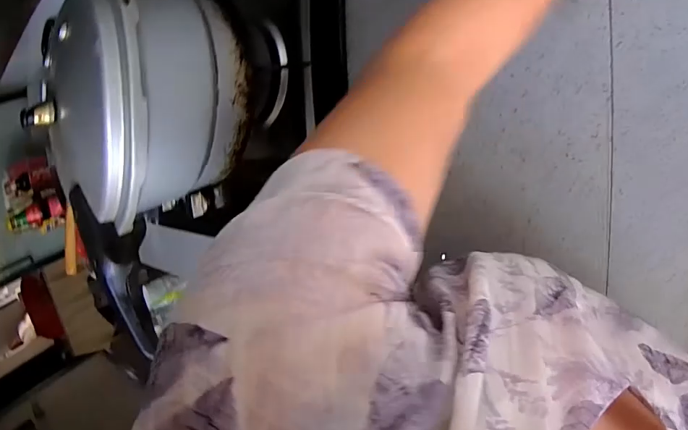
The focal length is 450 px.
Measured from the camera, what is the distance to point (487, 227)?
427 mm

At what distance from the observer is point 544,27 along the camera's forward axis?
336 millimetres

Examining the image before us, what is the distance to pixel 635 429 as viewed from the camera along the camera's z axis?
186 mm

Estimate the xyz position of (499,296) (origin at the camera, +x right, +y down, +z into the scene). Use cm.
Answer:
(8.3, 4.5, 23.0)

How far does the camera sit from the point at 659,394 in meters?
0.179

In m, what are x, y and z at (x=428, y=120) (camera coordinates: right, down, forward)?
(0.050, -0.058, 0.267)

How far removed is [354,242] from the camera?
16.8 cm

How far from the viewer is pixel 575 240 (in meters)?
0.372

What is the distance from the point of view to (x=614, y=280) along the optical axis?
0.359m

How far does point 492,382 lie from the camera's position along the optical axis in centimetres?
17.0

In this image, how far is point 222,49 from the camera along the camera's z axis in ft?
1.350
